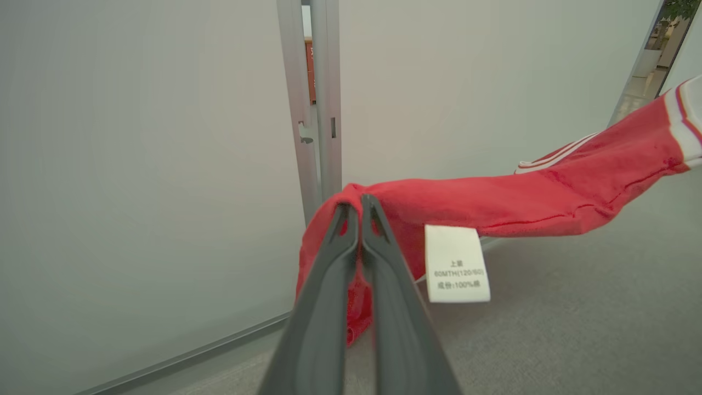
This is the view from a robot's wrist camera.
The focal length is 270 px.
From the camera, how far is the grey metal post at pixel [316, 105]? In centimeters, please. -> 40.9 cm or so.
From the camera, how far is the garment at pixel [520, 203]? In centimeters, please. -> 13.9 cm or so.
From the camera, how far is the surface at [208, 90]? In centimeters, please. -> 33.5 cm or so.
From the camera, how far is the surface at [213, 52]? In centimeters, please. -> 31.8 cm or so.
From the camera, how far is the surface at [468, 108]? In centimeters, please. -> 54.3 cm or so.
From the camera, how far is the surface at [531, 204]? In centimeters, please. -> 14.1 cm or so.
